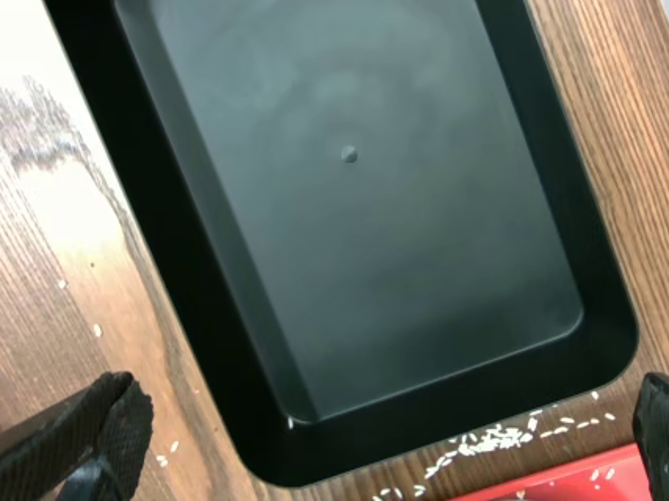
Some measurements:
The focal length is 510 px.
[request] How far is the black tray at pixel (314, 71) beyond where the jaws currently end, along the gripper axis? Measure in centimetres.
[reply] The fingertips would draw even with the black tray at pixel (314, 71) after a forward move of 18.6 cm.
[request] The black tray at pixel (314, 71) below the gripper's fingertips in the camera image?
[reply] No.
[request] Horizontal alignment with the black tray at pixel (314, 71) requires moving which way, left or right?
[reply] Aligning the TCP with the black tray at pixel (314, 71) requires a shift to the left.
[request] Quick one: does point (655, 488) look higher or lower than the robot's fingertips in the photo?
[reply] Point (655, 488) is lower in the photo.
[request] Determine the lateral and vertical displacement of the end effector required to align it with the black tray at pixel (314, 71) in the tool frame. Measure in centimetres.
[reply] To line the gripper up with the black tray at pixel (314, 71) in its own frame, it should move 3.8 cm to the left and 2.8 cm up.
